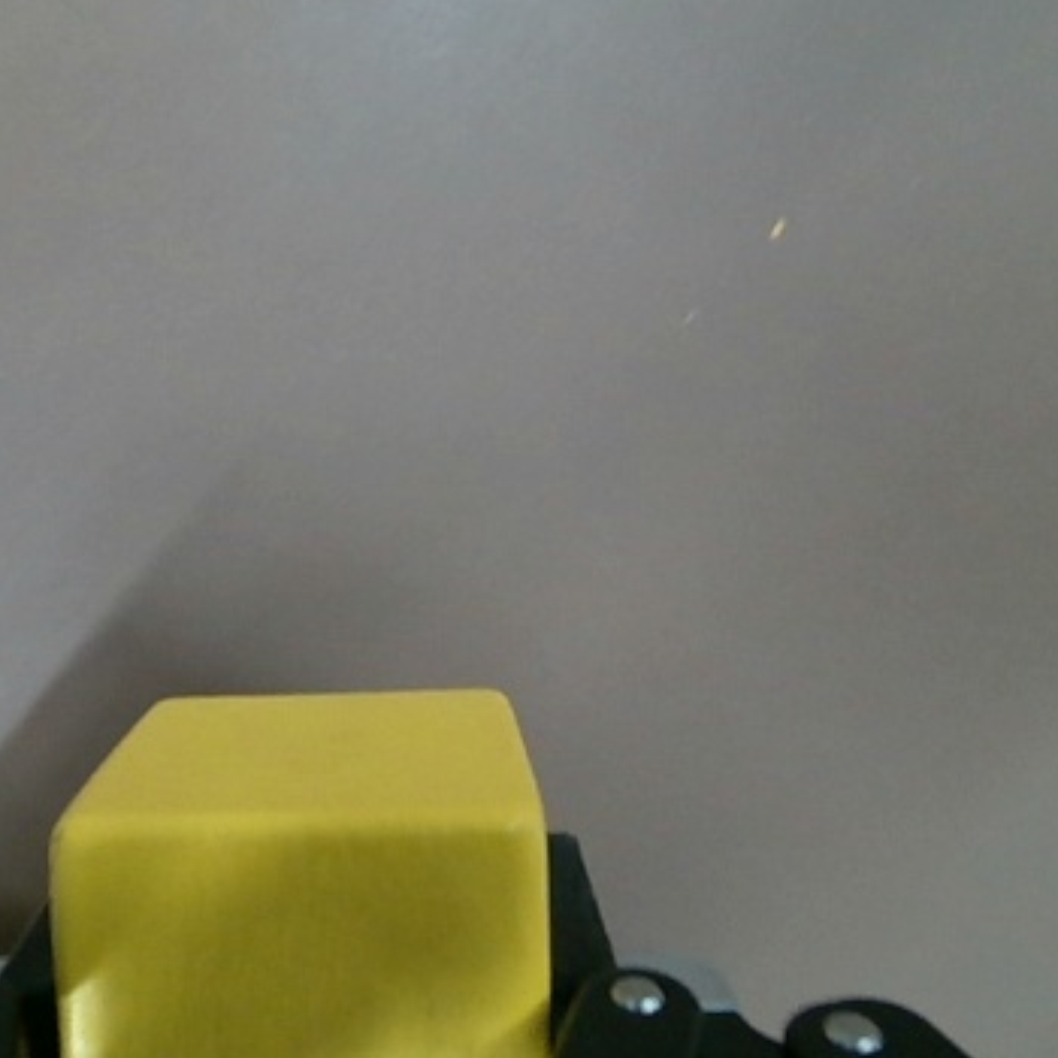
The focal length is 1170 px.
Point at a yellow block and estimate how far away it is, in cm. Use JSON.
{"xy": [300, 881], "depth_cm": 11.0}
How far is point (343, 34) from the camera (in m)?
0.421
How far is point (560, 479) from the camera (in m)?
0.455
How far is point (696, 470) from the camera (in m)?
0.458
